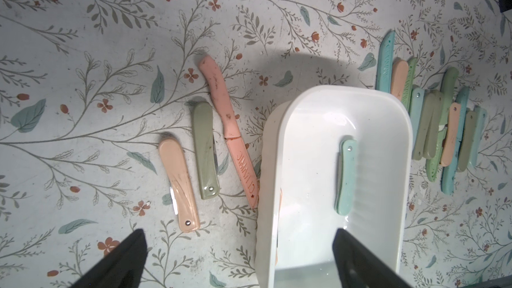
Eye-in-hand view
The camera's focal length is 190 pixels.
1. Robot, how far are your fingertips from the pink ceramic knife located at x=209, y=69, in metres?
approx 0.156 metres
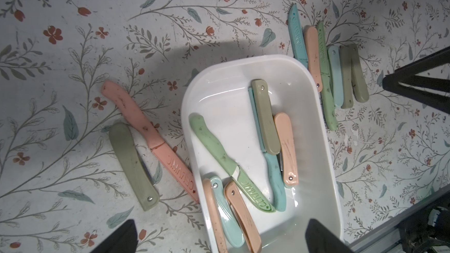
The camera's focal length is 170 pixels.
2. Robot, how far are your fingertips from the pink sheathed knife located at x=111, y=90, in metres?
approx 0.177 metres
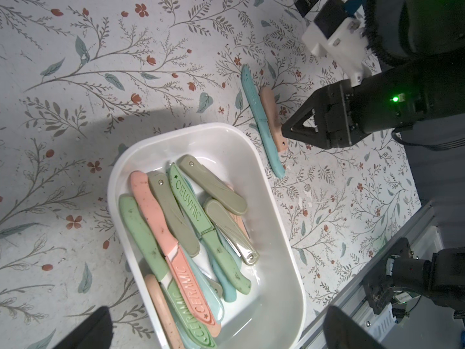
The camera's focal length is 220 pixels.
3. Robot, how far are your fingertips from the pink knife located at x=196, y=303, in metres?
approx 0.140 metres
